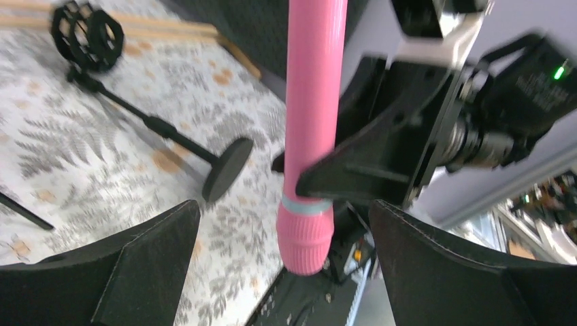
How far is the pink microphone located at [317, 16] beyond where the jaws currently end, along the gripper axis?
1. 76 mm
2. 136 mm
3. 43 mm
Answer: 1. 76 mm
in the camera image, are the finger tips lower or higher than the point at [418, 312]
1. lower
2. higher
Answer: 2. higher
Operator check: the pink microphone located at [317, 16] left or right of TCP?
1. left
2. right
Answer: 2. right
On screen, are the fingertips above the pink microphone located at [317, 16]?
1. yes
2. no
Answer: 2. no
